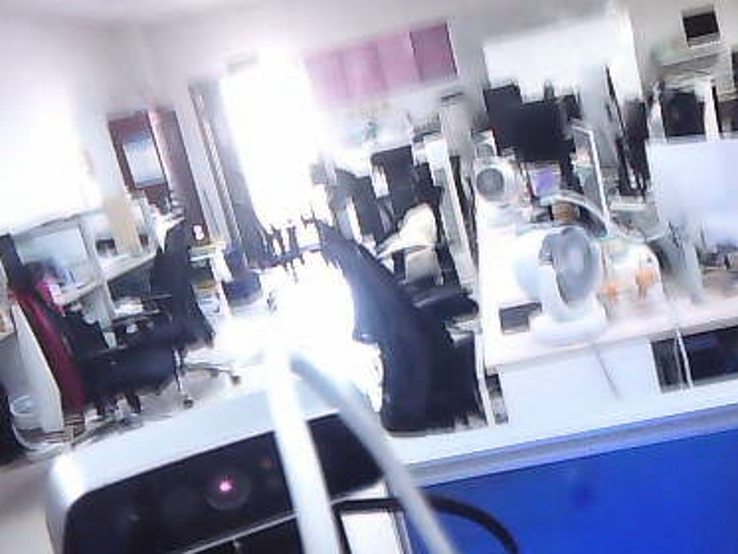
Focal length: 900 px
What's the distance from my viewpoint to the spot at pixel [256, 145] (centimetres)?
633.9 cm
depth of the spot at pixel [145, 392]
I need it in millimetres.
4811 mm
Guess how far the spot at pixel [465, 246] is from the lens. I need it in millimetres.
3864 mm
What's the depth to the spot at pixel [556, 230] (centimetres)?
227.8 cm
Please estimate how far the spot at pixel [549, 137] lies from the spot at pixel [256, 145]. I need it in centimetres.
304.4 cm
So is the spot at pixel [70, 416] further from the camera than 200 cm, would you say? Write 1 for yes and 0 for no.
1
